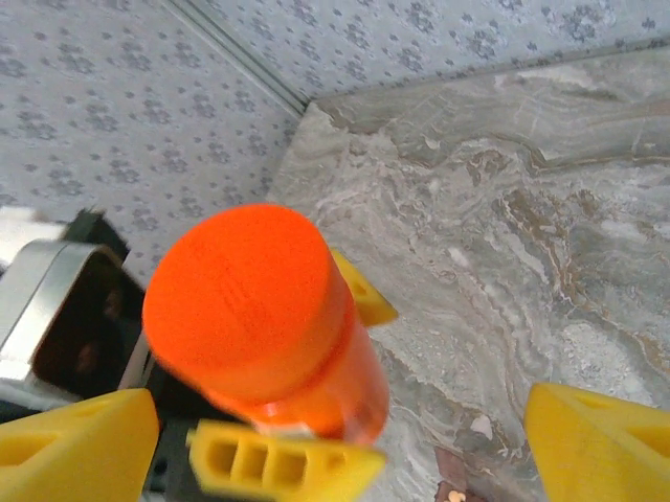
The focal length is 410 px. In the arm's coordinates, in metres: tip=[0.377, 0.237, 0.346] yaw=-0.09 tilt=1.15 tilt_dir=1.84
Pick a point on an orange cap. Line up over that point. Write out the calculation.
Orange cap: at (245, 300)
Spot straight below the gripper: (612, 481)
Error right in the picture ≈ -0.010 m
Error up in the picture ≈ 0.021 m
Picture right, in the arm's axes = (cos(yaw), sin(yaw)) = (cos(-0.09), sin(-0.09)) = (0.996, -0.090)
Picture up, in the arm's axes = (-sin(yaw), cos(yaw)) = (0.090, 0.996)
Move = error right · picture right + error up · picture up = -0.010 · (0.996, -0.090) + 0.021 · (0.090, 0.996) = (-0.008, 0.022) m
Goal = tip + move = (0.377, 0.237) + (-0.008, 0.022) = (0.369, 0.259) m
Length of the move = √((-0.008)² + 0.022²) = 0.023 m
Lined up before the move (within 0.02 m)? 0.023 ≥ 0.02, so no
